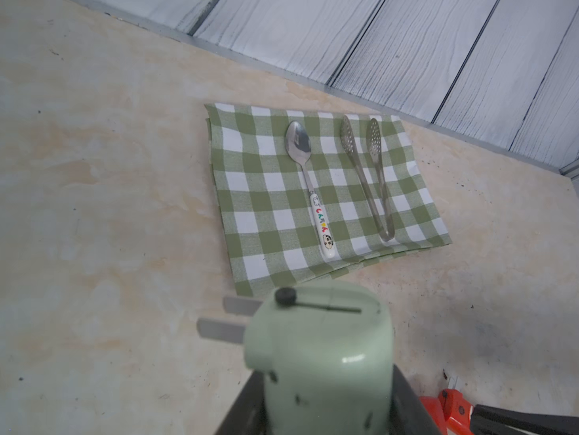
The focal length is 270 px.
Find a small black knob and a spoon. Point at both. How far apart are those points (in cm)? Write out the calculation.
Small black knob: pixel (287, 292), depth ~ 7.7 cm
Spoon: pixel (298, 139), depth ~ 35.8 cm
Offset across the image ~ 12.3 cm
Depth offset = 35.8 - 7.7 = 28.1 cm
Straight-line distance = sqrt(offset across the image**2 + depth offset**2) = sqrt(12.3**2 + 28.1**2) = 30.7 cm
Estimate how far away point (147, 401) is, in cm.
22.2
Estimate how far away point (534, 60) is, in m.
0.436
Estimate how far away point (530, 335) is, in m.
0.416
